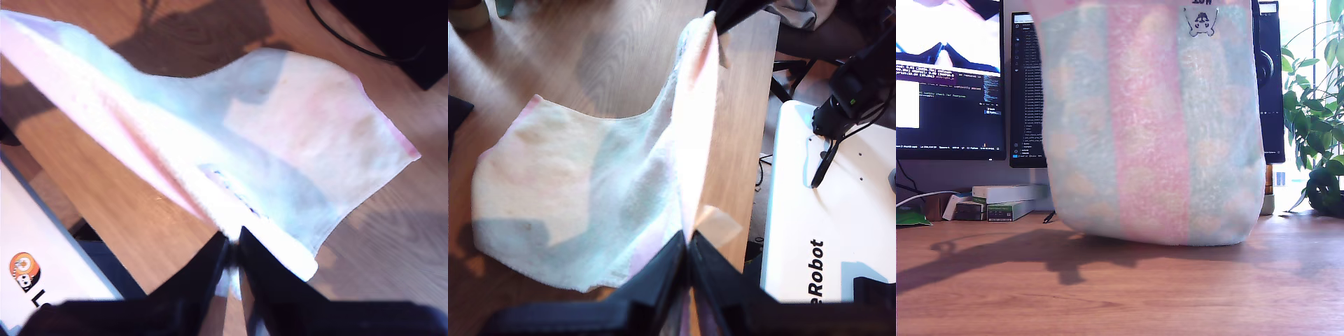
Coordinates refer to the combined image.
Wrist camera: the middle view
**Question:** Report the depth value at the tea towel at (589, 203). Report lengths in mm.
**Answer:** Roughly 436 millimeters from the viewpoint.

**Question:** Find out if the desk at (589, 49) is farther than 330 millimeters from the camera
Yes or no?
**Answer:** yes

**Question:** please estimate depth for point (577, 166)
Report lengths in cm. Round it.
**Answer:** Maybe 46 centimeters.

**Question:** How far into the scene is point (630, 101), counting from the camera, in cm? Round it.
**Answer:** Approximately 52 centimeters.

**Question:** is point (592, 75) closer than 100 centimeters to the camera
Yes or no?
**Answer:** yes

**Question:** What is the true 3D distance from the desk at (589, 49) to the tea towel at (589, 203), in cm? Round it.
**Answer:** About 29 centimeters apart.

